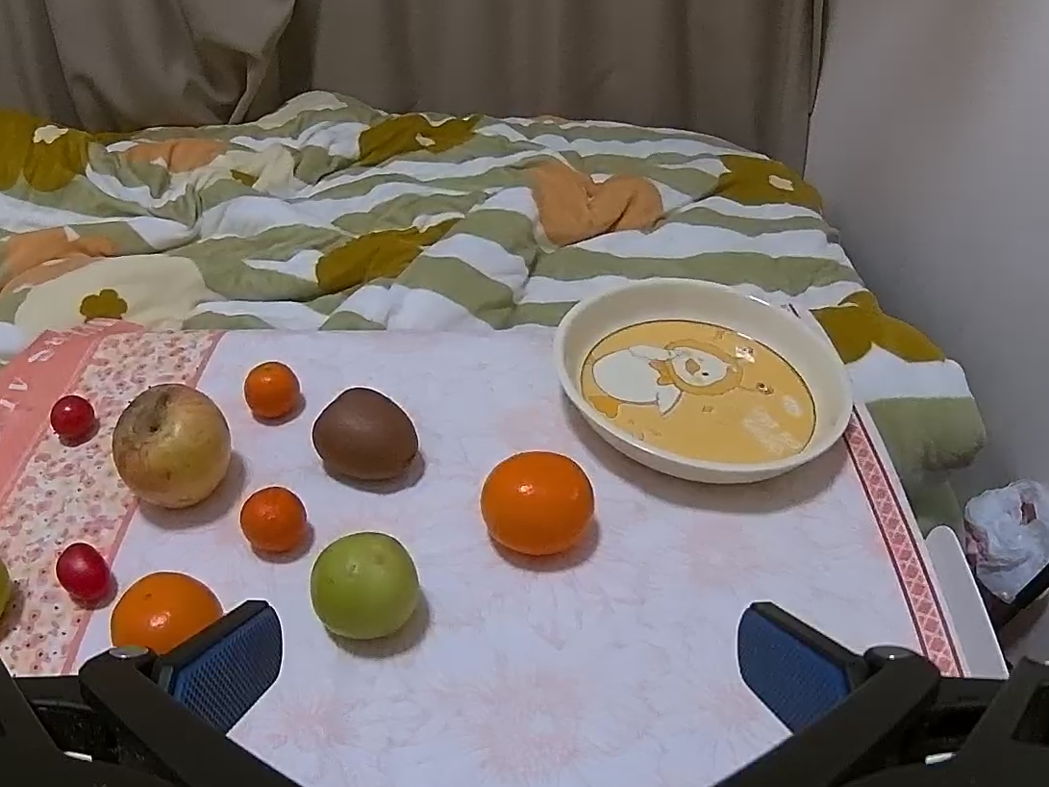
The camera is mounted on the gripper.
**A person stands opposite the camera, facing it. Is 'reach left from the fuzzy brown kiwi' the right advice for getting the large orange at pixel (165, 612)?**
no

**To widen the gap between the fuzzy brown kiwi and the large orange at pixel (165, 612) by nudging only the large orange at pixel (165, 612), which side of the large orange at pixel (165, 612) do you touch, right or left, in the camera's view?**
right

